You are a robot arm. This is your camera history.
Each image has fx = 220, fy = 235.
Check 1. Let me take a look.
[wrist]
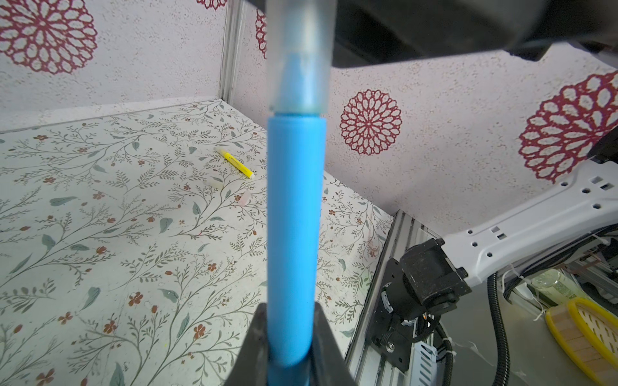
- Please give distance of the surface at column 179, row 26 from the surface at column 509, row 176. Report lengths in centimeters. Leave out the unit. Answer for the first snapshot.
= 90.3
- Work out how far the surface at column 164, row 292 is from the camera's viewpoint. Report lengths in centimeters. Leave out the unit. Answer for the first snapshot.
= 31.1
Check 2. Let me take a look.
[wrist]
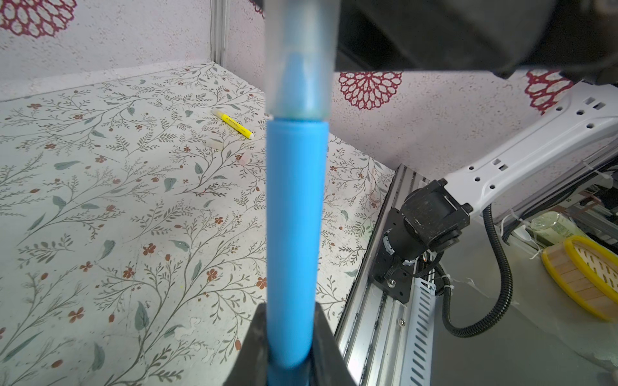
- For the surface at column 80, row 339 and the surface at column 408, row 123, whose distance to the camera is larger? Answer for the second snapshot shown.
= surface at column 408, row 123
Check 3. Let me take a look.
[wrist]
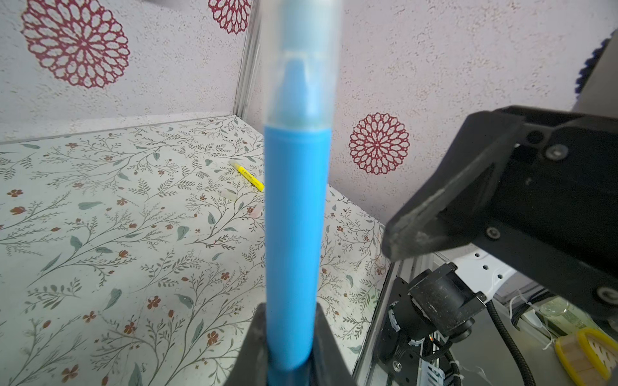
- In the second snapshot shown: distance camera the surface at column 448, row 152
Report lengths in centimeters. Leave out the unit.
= 57.3
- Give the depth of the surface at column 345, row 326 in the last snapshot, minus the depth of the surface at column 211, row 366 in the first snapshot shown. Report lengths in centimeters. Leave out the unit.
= 10.8
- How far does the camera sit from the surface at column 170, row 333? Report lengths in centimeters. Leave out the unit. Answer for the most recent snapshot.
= 28.9
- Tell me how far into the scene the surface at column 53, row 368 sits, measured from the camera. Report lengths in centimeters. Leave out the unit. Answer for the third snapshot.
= 23.2
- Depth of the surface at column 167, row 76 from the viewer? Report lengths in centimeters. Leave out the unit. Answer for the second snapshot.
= 62.6
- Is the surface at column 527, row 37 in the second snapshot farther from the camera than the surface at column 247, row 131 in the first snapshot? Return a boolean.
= false
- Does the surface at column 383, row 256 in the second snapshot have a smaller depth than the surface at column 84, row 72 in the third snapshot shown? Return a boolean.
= true
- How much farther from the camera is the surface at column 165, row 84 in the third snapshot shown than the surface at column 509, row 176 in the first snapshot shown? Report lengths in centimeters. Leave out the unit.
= 14.1
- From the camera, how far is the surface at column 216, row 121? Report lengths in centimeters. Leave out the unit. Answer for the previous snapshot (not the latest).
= 54.8
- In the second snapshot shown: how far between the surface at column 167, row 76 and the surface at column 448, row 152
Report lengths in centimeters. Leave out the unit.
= 80.2
